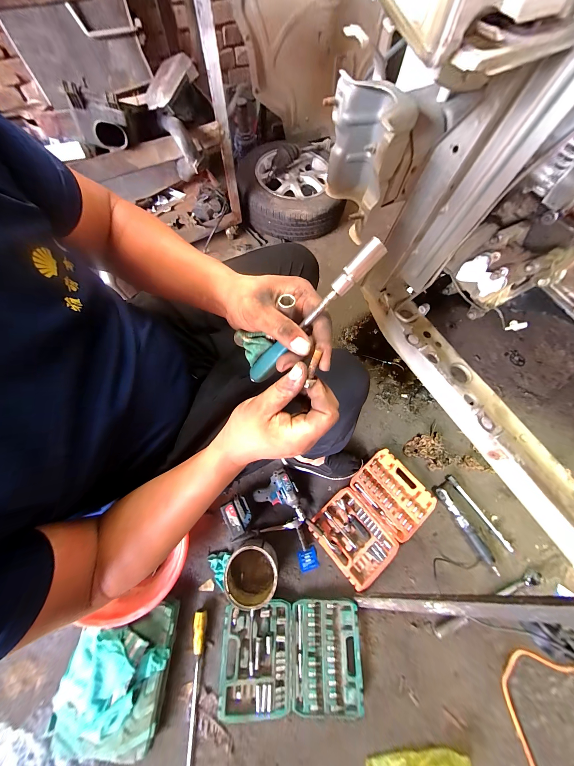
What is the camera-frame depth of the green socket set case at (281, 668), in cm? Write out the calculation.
Opposite edges: (219, 666), (362, 666)
Physical size across the line of sight ≈ 39.3 cm
Size in pixels = 362 - 219 = 143 px
Focal length ≈ 240 px
Depth = focal length × physical size / size in pixels = 240 × 39.3 / 143 = 66.0 cm
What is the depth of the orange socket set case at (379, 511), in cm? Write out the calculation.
Opposite edges: (332, 561), (416, 478)
Physical size across the line of sight ≈ 39.7 cm
Size in pixels = √((416 - 332)² + (561 - 478)²) = 118 px
Depth = focal length × physical size / size in pixels = 240 × 39.7 / 118 = 80.7 cm
